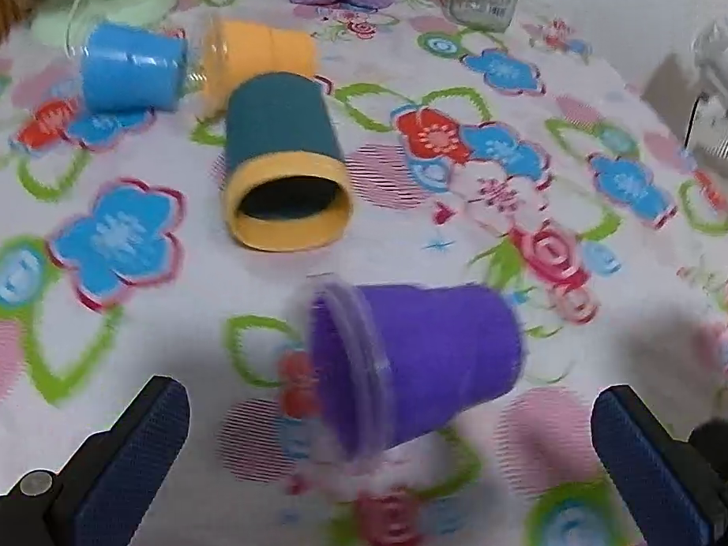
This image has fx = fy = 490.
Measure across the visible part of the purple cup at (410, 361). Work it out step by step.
Physical span ~ 5.6 cm
Edge pixels: (409, 441), (412, 286)
Apparent span = sqrt((412 - 409)**2 + (441 - 286)**2) = 155 px
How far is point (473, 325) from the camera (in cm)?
17.3
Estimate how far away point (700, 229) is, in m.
0.34
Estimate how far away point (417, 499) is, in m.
0.19
